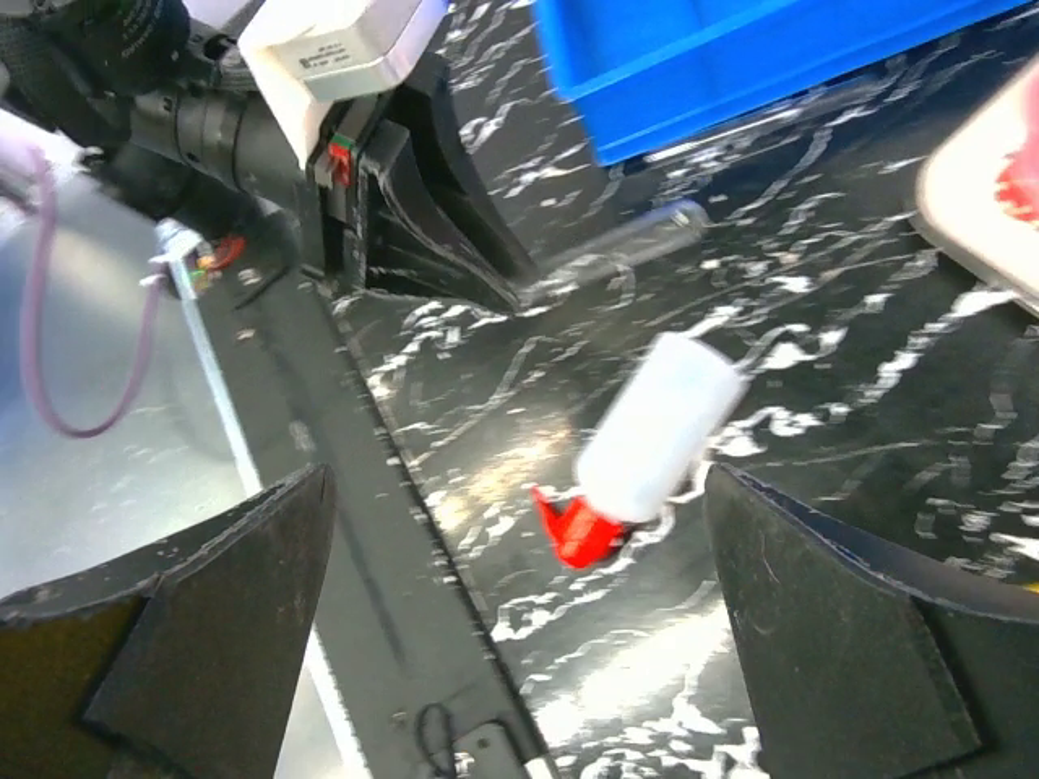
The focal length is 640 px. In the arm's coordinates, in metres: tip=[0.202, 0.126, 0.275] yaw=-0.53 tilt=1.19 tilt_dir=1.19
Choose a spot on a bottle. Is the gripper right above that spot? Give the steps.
Bottle: pixel (658, 426)
Going straight down, the gripper lands at: (684, 544)
Gap right in the picture ≈ -0.002 m
Gap up in the picture ≈ 0.063 m
Picture right, in the arm's axes = (cos(yaw), sin(yaw)) = (cos(-0.53), sin(-0.53)) = (0.863, -0.506)
Picture up, in the arm's axes = (-sin(yaw), cos(yaw)) = (0.506, 0.863)
Move = gap right × picture right + gap up × picture up = -0.002 × (0.863, -0.506) + 0.063 × (0.506, 0.863) = (0.030, 0.055) m
Target = tip + move = (0.202, 0.126) + (0.030, 0.055) = (0.232, 0.181) m
Distance to move = √(0.030² + 0.055²) = 0.063 m
Lined up (within 0.02 m)? 0.063 ≥ 0.02, so no
